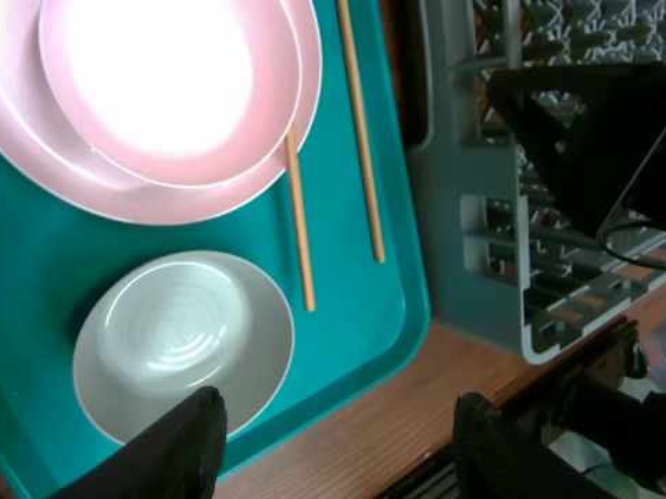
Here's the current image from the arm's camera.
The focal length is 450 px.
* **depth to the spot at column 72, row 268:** 10 in
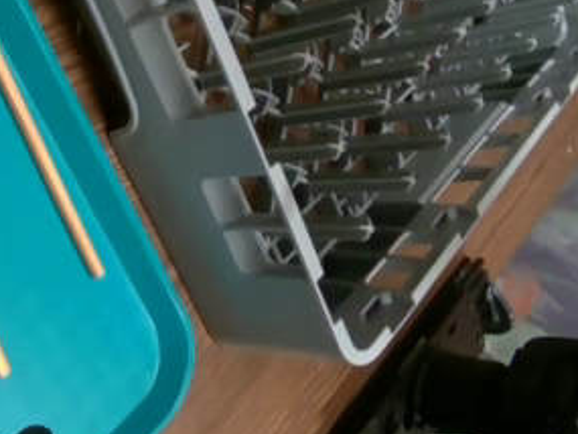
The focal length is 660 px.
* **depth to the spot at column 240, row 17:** 15 in
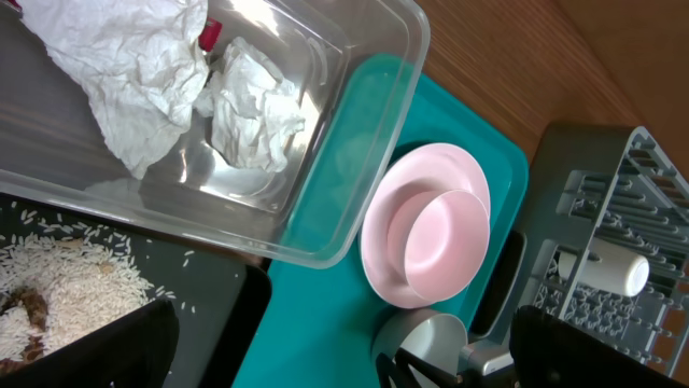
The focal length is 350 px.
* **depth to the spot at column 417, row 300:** 16 in
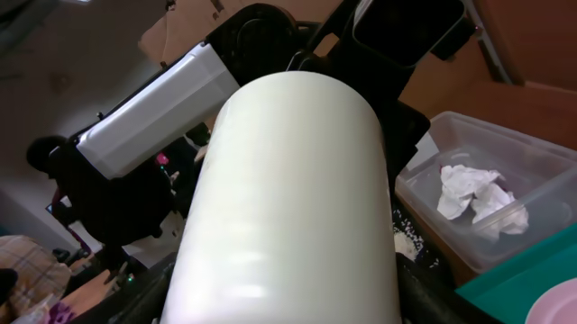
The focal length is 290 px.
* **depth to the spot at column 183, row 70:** 10 in
